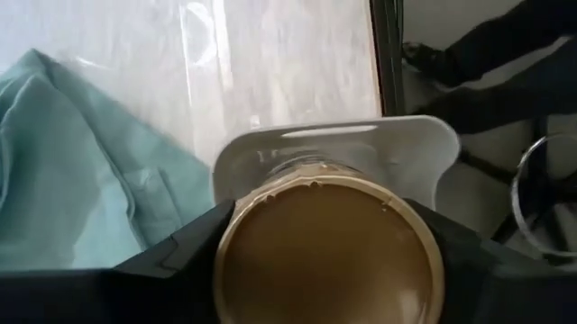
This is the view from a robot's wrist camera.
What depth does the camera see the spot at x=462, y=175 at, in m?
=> Depth: 1.258 meters.
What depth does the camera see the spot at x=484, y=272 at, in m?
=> Depth: 0.061 meters.
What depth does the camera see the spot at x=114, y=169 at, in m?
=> Depth: 0.205 meters.
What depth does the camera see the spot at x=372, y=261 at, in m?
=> Depth: 0.075 meters.
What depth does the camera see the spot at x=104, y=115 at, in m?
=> Depth: 0.211 meters.
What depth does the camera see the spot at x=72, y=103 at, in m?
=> Depth: 0.204 meters.
